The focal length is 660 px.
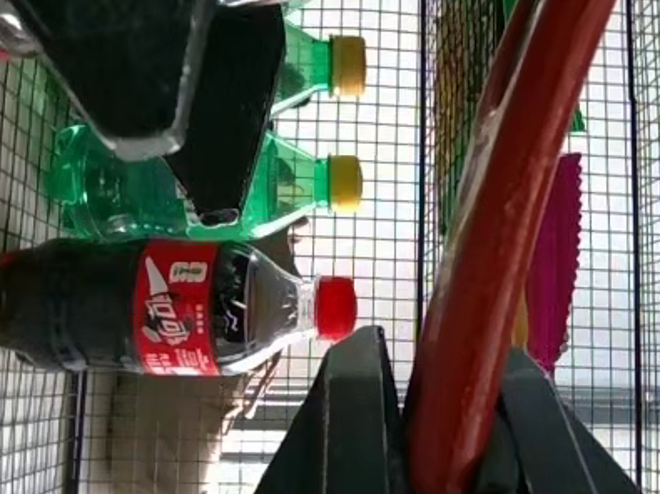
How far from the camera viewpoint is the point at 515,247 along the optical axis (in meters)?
0.064

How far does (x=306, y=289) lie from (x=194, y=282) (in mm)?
53

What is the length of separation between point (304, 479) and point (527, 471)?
2.2 cm

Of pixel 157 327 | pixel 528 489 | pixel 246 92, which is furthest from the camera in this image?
pixel 157 327

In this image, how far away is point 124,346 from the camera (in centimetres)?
26.9

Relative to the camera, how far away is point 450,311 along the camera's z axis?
0.214ft

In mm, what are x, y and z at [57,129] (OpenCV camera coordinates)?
(-133, -58, 331)

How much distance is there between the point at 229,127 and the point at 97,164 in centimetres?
20.3

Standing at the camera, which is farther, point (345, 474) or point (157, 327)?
point (157, 327)

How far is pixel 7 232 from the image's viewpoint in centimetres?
28.7

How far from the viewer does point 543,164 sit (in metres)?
0.063

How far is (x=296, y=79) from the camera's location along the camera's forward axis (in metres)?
0.357

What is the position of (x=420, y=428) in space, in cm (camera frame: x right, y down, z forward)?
(0.9, 1.9, 6.7)

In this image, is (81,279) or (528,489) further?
(81,279)

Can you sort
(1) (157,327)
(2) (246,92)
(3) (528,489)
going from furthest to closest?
1. (1) (157,327)
2. (2) (246,92)
3. (3) (528,489)

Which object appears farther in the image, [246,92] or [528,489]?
[246,92]

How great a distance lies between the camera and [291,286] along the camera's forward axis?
0.975 ft

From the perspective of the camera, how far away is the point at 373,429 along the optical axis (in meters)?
0.068

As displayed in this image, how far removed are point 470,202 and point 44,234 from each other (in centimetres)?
29.6

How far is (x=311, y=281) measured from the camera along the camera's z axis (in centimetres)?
30.4

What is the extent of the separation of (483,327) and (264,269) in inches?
9.01

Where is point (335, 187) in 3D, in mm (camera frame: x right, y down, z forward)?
(4, -32, 362)

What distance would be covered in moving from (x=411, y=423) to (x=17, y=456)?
0.287 metres
